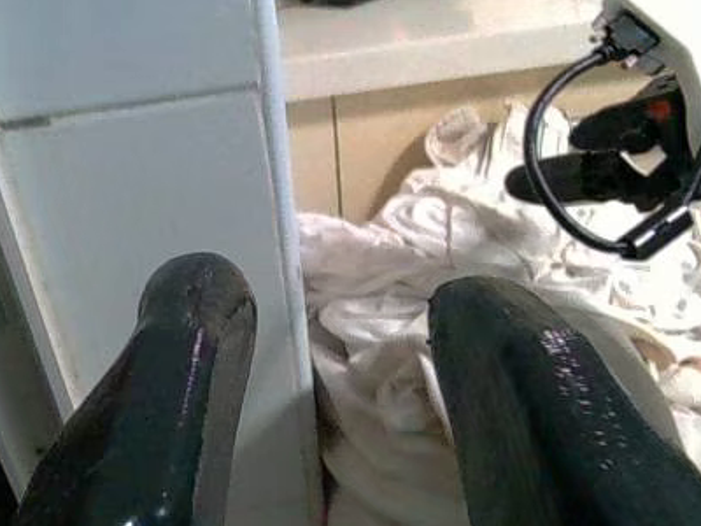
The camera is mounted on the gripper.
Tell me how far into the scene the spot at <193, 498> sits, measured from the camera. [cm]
Maybe 6.1 centimetres.
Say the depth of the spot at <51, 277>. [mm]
Approximately 336 millimetres.
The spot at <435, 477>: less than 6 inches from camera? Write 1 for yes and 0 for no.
0
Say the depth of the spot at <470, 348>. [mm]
It's 88 millimetres away.
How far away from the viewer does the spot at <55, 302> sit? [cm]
34.3 centimetres from the camera.
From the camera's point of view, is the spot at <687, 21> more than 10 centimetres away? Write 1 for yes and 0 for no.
1
